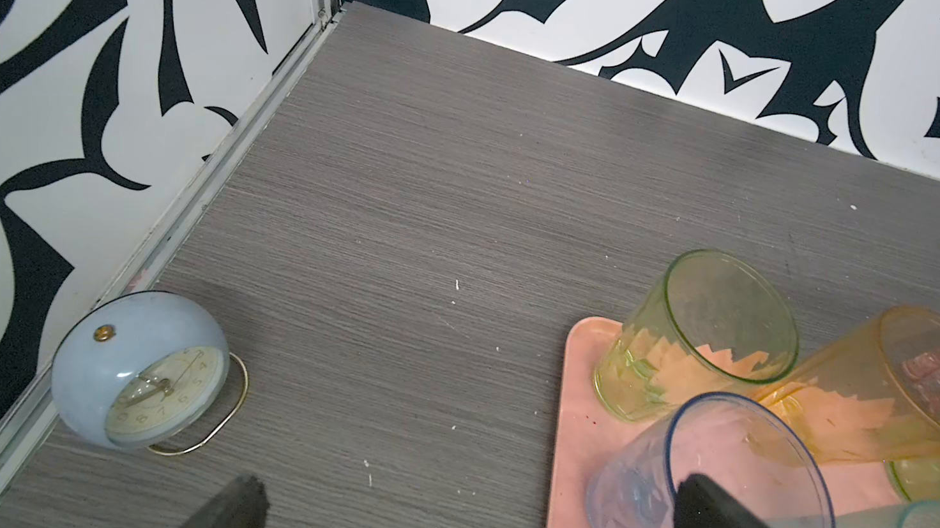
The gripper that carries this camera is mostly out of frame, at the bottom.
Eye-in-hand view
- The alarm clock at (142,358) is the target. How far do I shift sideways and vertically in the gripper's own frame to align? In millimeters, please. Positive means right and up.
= -181, -68
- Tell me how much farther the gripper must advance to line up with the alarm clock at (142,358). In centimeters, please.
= 13.4
